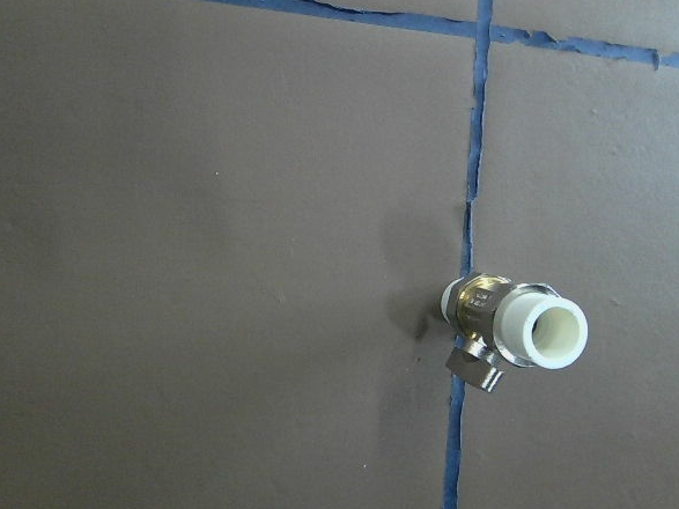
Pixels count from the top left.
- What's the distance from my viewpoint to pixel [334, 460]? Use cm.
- ~32.6 centimetres.
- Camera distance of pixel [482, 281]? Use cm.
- ~30.4 centimetres.
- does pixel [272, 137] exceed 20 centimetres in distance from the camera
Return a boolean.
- True
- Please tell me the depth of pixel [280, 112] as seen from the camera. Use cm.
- ~31.1 centimetres.
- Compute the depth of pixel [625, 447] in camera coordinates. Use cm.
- ~36.6 centimetres.
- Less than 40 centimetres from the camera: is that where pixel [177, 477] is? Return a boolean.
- True
